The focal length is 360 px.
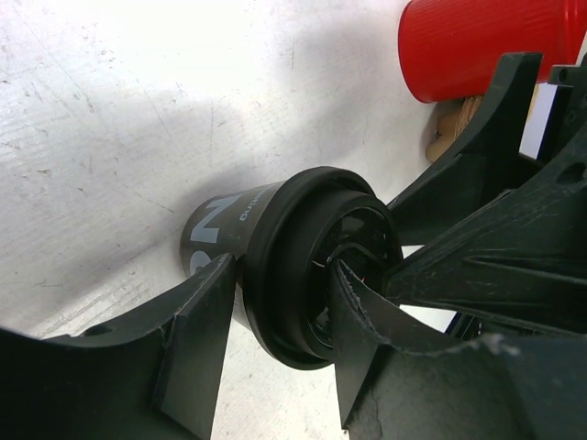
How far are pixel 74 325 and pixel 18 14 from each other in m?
0.143

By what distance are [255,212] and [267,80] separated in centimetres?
13.0

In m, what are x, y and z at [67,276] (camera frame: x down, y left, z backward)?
(0.025, 0.109, -0.174)

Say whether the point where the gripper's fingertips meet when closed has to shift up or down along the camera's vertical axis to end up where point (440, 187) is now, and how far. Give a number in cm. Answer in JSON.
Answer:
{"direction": "up", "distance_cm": 3.6}

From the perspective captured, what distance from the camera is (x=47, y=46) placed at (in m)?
0.161

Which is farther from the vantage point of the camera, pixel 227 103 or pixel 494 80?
pixel 227 103

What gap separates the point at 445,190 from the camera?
19.0cm

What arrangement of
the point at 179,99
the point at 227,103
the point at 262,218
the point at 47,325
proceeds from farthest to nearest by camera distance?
the point at 227,103 → the point at 179,99 → the point at 47,325 → the point at 262,218

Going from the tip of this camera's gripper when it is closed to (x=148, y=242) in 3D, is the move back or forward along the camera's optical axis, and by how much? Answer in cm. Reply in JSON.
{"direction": "forward", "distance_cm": 5.0}

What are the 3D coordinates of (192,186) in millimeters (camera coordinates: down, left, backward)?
(-22, 59, -215)

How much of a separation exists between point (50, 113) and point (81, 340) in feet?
0.478

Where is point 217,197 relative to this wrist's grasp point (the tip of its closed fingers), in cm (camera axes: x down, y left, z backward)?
(-3.3, 3.8, -6.4)

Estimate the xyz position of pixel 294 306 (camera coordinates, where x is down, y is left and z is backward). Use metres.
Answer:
(0.030, -0.001, -0.131)

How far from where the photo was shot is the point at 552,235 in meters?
0.136

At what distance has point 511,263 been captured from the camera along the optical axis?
0.466 ft

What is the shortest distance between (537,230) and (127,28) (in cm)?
21.1

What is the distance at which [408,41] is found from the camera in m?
0.340

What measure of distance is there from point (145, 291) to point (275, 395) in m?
0.138

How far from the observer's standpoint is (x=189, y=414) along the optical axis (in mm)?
88

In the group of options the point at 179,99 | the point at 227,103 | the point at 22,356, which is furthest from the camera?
the point at 227,103

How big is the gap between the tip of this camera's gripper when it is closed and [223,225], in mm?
40

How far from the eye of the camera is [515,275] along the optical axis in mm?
143

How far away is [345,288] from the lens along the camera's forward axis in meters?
0.107

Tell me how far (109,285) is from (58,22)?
0.127 m

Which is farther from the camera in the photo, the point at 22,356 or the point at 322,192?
the point at 322,192

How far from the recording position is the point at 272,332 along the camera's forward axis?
141mm
